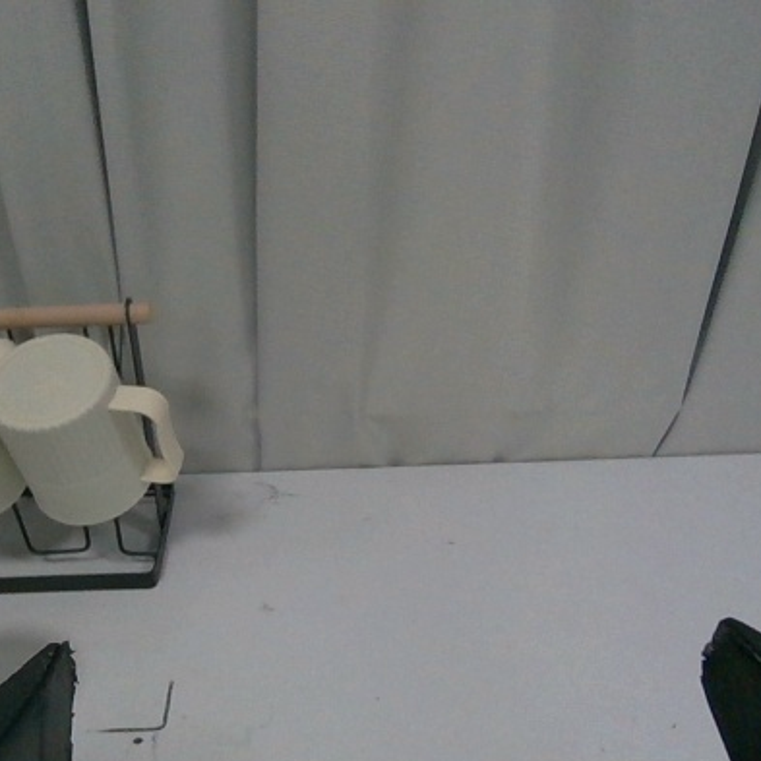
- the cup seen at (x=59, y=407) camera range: 42.9 centimeters
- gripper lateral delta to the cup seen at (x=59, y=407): Left: 14.1 centimeters
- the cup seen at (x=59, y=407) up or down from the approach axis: Down
